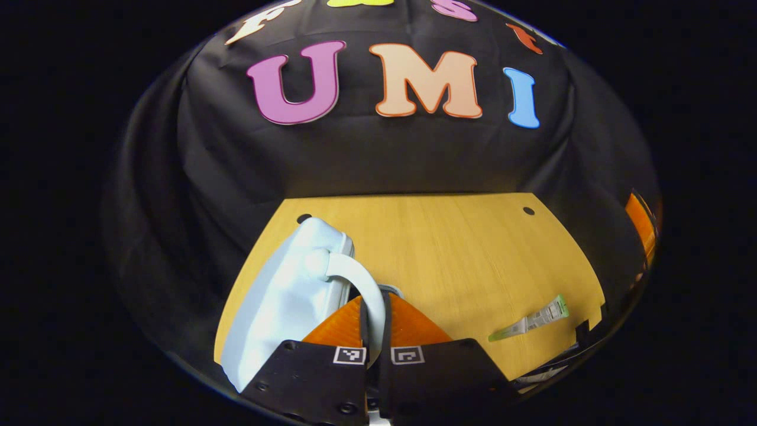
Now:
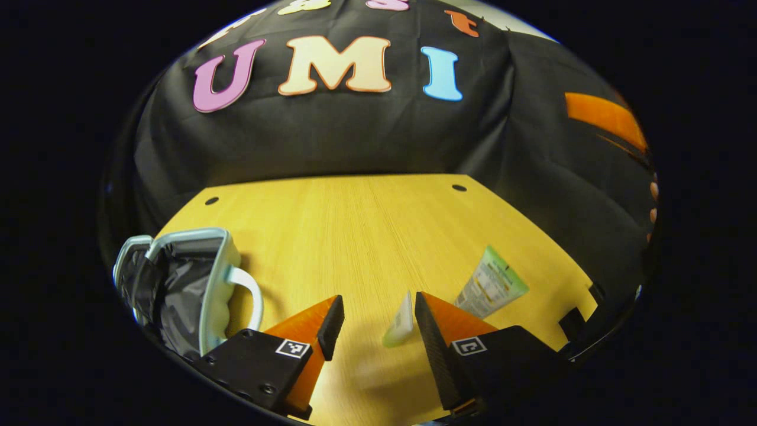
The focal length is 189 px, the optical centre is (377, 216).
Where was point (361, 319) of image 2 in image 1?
[483, 320]
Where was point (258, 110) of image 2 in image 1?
[353, 129]
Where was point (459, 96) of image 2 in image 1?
[537, 123]
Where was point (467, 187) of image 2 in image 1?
[535, 210]
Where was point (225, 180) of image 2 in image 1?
[306, 192]
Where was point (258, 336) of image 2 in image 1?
on the gripper
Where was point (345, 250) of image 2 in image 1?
[464, 273]
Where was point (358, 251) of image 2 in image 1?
[473, 273]
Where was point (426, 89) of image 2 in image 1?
[511, 116]
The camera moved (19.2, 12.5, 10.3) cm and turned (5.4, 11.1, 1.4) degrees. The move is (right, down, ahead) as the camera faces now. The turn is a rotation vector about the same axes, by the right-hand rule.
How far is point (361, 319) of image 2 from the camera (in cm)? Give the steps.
Same point in image 1: (483, 320)
Lens distortion: too large to triangulate
Depth by eye: about 21.0 cm
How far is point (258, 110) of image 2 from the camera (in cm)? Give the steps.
Same point in image 1: (353, 129)
Lens distortion: too large to triangulate
Depth by eye: about 40.8 cm
